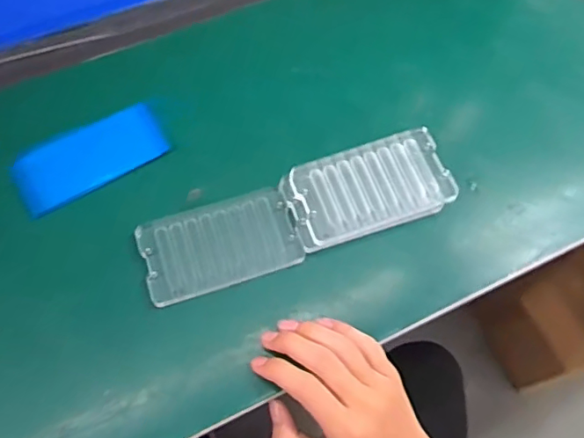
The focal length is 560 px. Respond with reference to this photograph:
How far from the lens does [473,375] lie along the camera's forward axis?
45.22 inches

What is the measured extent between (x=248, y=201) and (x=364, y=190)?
93mm

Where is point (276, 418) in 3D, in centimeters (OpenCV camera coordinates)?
(-1.1, 14.4, 40.3)

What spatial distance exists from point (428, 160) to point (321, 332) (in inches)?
6.59

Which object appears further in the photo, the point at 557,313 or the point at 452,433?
the point at 557,313

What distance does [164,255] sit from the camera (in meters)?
0.431

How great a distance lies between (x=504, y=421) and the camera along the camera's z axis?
1123 mm

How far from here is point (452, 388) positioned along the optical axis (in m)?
0.713

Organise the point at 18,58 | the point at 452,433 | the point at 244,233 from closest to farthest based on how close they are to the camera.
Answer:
the point at 244,233
the point at 18,58
the point at 452,433

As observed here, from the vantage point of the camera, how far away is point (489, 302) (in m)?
1.120

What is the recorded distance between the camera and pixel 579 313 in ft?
2.690

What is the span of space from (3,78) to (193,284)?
265 millimetres

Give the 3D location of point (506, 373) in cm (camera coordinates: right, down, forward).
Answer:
(43.2, 31.1, 112.3)

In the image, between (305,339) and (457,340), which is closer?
(305,339)

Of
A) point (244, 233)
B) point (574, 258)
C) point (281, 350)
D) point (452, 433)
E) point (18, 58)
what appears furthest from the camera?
point (574, 258)

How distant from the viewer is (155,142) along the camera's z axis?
47.5 centimetres

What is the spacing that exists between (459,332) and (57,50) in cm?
93.3

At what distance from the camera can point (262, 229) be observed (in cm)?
44.2

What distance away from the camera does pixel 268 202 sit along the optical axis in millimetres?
451

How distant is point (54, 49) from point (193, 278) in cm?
25.9

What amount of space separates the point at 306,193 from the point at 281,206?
2.3 centimetres

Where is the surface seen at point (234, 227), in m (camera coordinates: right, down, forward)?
(-0.046, 0.007, 0.441)

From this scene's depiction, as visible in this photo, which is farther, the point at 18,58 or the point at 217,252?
the point at 18,58
